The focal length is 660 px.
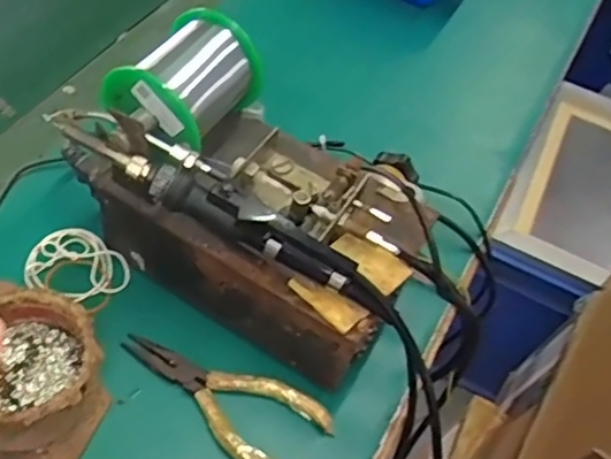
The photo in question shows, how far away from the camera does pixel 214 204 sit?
34.5 cm

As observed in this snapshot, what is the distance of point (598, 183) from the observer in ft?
4.00

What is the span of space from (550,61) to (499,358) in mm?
642

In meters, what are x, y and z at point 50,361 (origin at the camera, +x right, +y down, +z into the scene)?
(-0.153, 0.079, 0.376)

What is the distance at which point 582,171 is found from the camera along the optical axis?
4.025 feet

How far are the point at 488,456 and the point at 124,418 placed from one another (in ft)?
1.83

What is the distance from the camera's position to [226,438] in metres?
0.37

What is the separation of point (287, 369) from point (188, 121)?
0.16 meters

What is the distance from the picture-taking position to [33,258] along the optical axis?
42.2cm

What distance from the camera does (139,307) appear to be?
422 mm

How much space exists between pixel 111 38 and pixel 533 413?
61.1cm

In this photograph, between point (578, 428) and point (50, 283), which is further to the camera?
point (578, 428)

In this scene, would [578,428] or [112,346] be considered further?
[578,428]

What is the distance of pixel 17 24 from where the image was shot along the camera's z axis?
57.2 centimetres

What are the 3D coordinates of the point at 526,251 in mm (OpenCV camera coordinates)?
(311, 32, 1021)

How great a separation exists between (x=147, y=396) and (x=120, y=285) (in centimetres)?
8.1

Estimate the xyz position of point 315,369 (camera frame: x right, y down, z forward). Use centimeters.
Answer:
(0.4, 8.3, 39.8)

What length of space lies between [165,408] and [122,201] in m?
0.13

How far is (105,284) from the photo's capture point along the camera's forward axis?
0.42 m

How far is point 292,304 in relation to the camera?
0.36m
